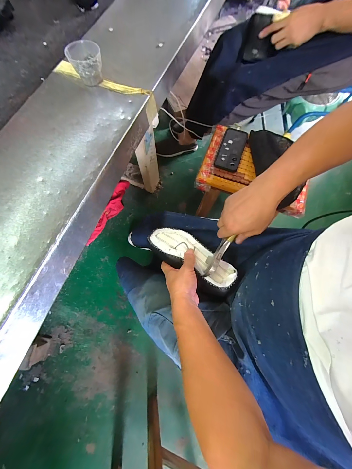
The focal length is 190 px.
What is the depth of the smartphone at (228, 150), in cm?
64.0
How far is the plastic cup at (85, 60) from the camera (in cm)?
38.0
